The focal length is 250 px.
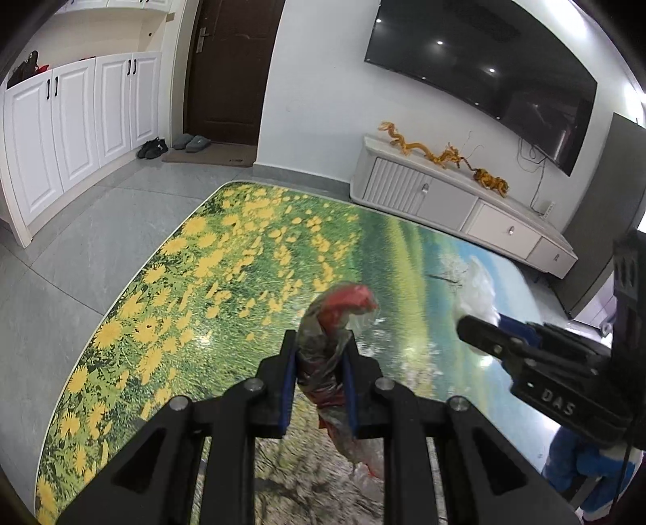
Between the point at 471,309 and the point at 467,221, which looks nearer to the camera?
the point at 471,309

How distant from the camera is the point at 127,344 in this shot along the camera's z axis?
0.163 m

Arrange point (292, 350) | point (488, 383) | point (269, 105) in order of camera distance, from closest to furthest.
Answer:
point (292, 350) → point (488, 383) → point (269, 105)

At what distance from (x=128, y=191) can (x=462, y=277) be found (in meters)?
1.703

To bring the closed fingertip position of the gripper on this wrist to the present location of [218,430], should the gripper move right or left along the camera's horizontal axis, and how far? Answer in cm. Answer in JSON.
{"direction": "left", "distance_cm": 2.6}

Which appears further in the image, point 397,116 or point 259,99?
point 259,99

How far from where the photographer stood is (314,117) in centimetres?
118.1

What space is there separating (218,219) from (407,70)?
123.6cm

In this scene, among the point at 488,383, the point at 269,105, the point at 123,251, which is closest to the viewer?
the point at 488,383

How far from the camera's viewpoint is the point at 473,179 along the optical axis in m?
1.150

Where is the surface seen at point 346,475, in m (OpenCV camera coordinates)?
(0.019, 0.145, 0.131)

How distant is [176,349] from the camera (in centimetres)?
17.6

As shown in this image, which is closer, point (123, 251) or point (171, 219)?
point (123, 251)

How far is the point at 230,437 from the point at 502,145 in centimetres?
171.9

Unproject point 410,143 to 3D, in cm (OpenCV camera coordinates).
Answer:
(46.5, -65.8, 109.3)

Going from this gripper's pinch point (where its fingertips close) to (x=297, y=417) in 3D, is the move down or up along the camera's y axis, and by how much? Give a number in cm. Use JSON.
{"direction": "down", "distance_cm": 7.3}

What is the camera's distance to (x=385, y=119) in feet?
3.691

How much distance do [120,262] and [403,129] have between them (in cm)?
152.2

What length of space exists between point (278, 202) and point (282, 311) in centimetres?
20.0

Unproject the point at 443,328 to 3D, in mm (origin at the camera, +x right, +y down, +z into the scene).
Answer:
(139, 63, 249)

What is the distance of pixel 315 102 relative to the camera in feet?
3.684

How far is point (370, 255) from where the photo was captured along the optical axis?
0.314 m

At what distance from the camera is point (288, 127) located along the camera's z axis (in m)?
1.240

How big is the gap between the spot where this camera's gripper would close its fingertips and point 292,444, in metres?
0.090

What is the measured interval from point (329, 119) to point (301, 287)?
4.133 ft

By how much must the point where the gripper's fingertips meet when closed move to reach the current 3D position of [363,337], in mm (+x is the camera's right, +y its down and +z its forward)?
(42, 27, 93)

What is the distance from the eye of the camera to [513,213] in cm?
106.2
